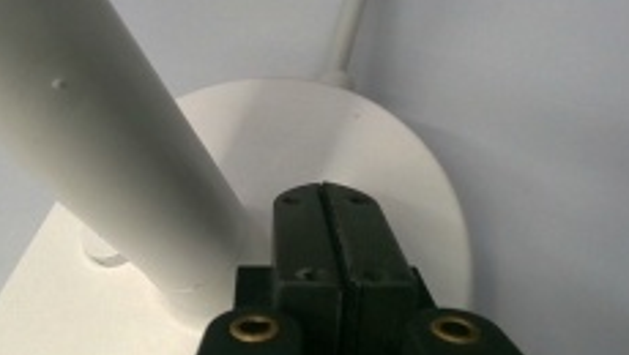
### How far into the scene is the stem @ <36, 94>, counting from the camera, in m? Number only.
0.059

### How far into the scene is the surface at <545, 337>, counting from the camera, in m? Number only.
0.132

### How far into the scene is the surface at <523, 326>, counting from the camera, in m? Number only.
0.134

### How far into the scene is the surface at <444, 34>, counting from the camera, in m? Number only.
0.178

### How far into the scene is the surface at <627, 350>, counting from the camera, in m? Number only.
0.127

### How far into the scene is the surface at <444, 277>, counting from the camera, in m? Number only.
0.113

